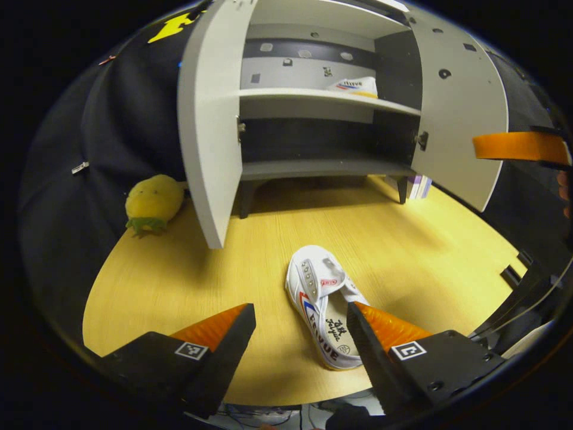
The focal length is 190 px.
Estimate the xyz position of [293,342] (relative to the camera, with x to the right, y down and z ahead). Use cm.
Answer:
(0.6, 19.4, 20.2)

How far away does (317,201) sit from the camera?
20.55 inches

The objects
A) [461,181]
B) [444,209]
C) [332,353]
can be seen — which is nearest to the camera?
[332,353]

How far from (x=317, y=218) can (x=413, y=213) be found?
29.4 centimetres

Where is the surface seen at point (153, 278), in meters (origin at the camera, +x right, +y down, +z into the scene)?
(-0.259, 0.135, 0.281)

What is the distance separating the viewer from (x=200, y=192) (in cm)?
15.1

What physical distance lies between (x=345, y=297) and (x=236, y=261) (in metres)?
0.203

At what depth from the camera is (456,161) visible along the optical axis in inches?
11.02

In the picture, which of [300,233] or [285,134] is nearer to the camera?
[300,233]

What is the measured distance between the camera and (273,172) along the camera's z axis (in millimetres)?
384

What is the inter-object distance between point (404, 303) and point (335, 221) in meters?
0.262

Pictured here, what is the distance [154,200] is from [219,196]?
1.058ft

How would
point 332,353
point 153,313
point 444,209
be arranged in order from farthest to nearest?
point 444,209
point 153,313
point 332,353

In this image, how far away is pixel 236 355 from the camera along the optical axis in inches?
3.51

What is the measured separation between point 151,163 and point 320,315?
33.87 inches

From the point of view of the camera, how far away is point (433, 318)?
19.7 centimetres

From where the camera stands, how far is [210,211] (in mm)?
164

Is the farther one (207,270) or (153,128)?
(153,128)

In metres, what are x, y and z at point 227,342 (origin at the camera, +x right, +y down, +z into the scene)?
(-0.037, 0.086, 0.086)

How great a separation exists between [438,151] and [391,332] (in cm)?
46.4

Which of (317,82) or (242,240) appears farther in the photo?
(317,82)

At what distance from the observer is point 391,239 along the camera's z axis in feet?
1.238

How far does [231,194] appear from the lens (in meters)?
0.263
